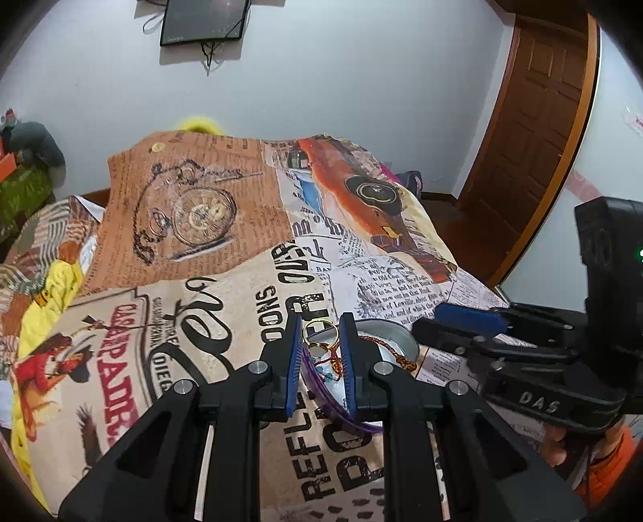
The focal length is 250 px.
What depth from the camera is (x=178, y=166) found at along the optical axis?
0.42 meters

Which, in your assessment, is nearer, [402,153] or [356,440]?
[356,440]

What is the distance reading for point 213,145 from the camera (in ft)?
1.80

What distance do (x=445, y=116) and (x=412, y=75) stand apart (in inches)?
17.60

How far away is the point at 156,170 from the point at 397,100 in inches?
56.74

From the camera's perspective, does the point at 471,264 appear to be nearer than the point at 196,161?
No

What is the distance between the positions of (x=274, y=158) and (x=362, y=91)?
0.94m

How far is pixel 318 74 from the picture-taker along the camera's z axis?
3.423ft

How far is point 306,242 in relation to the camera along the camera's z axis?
37.0 centimetres

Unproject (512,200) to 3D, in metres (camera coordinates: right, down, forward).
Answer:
(1.432, -0.438, 1.425)

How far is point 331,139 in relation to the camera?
0.70 meters

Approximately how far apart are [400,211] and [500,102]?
176.5 centimetres

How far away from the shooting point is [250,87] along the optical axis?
986 millimetres

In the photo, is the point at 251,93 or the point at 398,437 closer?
the point at 398,437

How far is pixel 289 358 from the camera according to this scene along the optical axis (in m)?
0.08

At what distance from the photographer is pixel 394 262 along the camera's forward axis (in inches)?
12.98

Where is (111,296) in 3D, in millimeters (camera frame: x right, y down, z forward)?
(-332, 59, 281)

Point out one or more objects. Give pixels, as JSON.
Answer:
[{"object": "wooden door", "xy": [539, 133]}, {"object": "gold ring", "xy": [318, 330]}]
